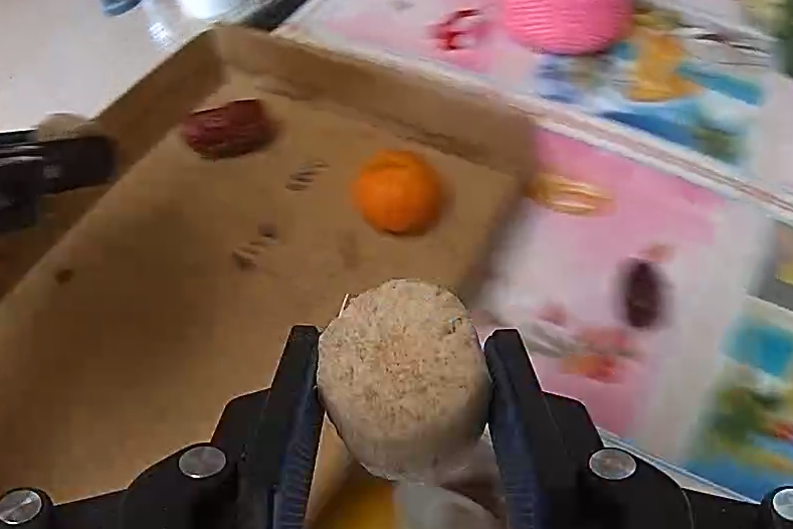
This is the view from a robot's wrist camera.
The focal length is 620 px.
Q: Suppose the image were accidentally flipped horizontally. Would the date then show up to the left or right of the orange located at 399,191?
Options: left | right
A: right
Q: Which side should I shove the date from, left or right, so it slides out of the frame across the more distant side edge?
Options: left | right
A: left
